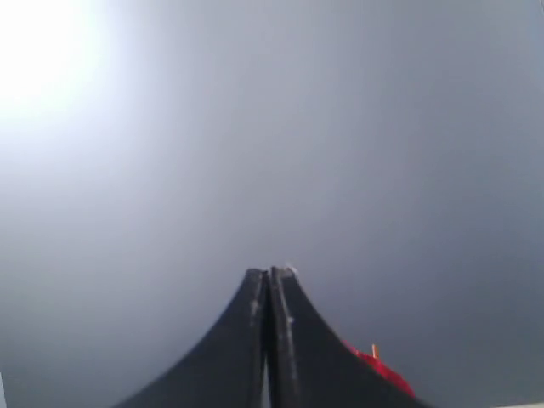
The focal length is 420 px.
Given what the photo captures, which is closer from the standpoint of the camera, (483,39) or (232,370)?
(232,370)

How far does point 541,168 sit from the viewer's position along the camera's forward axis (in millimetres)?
752

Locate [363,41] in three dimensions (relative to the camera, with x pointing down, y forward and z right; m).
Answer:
(-0.260, 0.748, 0.164)

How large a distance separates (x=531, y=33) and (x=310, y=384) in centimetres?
88.0

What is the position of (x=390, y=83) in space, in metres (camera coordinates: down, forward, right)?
(-0.186, 0.753, 0.214)

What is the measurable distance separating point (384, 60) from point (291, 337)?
744mm

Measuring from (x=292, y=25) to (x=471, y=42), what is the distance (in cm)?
31.9

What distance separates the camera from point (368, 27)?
2.453 feet

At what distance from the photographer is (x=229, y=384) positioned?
0.214 ft

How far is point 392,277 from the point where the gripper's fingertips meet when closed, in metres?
0.695

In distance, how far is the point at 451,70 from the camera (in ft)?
2.473

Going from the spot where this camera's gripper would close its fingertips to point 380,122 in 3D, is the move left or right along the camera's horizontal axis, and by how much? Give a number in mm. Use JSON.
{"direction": "right", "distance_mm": 197}

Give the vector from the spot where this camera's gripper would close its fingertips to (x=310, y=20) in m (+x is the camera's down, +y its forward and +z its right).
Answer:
(-0.326, 0.623, 0.071)

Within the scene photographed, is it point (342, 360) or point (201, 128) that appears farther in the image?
point (201, 128)

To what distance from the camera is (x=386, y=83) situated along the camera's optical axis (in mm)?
753

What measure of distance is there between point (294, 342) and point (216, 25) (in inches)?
28.69

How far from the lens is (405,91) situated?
754 millimetres

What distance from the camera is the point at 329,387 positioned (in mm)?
66

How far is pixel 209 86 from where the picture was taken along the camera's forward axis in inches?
29.01

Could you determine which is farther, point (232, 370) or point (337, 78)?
point (337, 78)

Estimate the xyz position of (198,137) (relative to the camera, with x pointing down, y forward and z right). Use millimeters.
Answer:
(-89, 739, -128)

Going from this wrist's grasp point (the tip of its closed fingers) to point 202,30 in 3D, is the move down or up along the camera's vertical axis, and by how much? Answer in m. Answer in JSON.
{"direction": "up", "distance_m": 0.305}

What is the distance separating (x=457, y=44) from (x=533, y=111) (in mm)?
180

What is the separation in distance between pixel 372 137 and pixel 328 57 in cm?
16.3

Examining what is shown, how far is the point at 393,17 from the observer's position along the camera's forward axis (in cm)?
74.9
